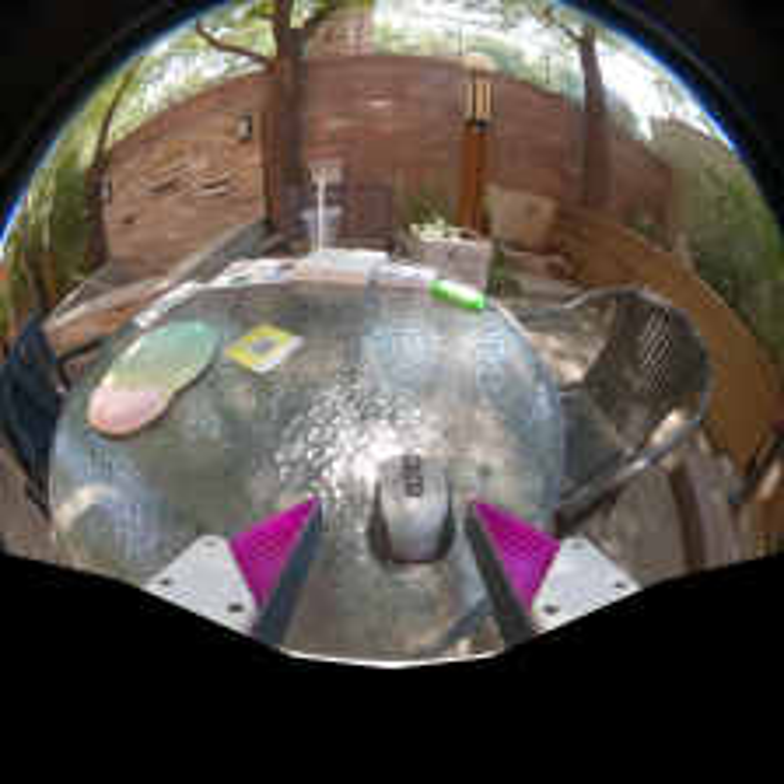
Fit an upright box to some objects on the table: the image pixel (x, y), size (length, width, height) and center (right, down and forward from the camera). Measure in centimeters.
- gray computer mouse: [411, 519], [7.6, 6.0, 3.4], [1.2, 8.7, 21.0] cm

